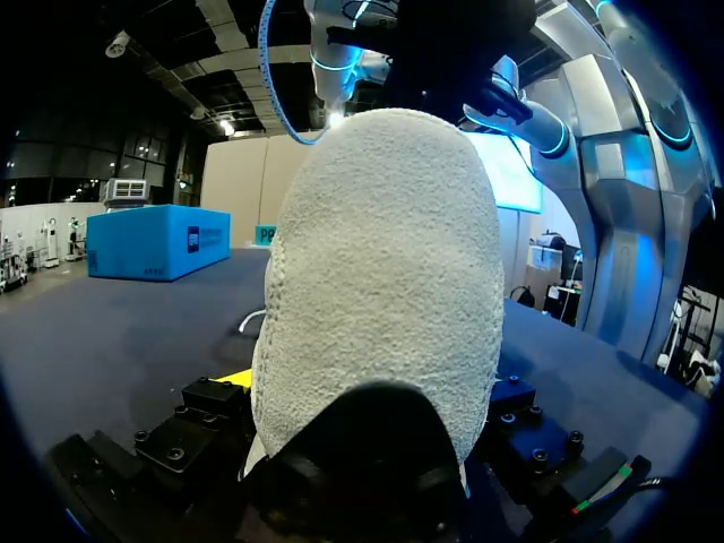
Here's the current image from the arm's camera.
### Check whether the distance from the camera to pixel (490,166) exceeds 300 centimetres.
no

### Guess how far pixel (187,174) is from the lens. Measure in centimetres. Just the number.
434.3

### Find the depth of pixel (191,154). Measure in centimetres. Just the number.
430.1

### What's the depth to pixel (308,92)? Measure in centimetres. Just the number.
402.6

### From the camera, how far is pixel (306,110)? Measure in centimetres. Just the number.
458.1

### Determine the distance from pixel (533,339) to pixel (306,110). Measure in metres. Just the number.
6.129

